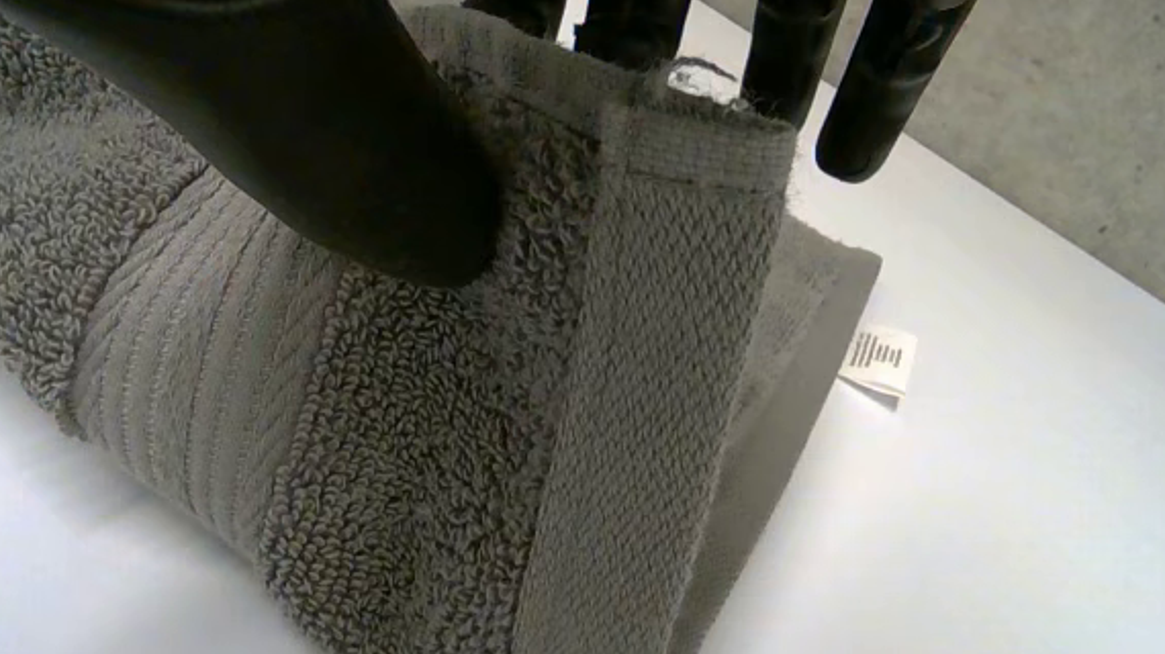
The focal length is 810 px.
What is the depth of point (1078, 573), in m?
0.258
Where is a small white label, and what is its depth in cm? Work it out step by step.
Position in the image: (879, 358)
Opposite edges: (848, 347), (911, 372)
Size in the image = √((911 - 848)² + (372 - 347)²) = 68 px
Actual size ≈ 2.7 cm
Depth = focal length · actual size / size in the image = 810 · 2.7 / 68 = 32.2 cm
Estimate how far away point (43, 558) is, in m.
0.150
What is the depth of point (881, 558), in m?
0.229
